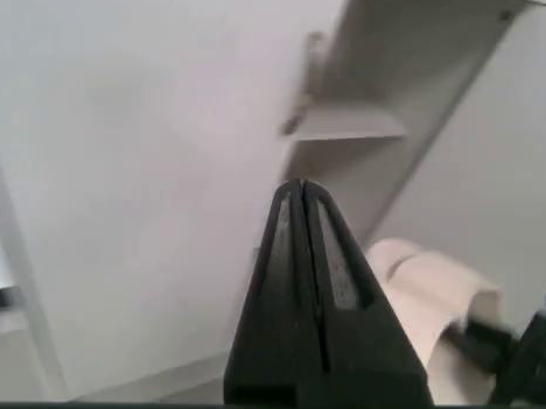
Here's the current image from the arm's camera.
Between the spot at <152, 300> and the spot at <224, 304>, what's closest to the camera?
Answer: The spot at <152, 300>.
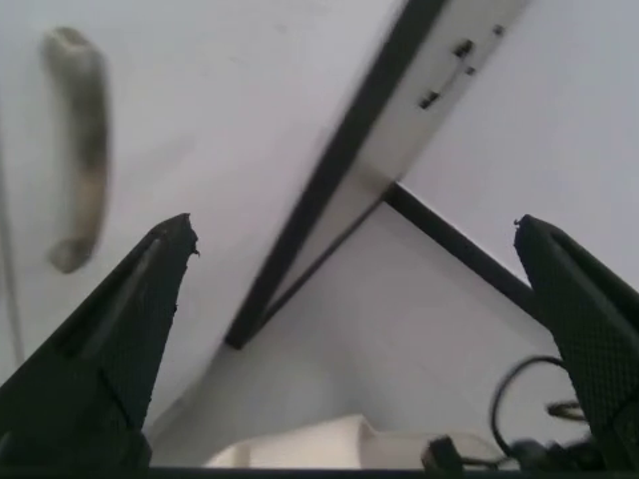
Between the spot at <273, 401> and the spot at <451, 123>, what's closest to the camera?
Answer: The spot at <273, 401>.
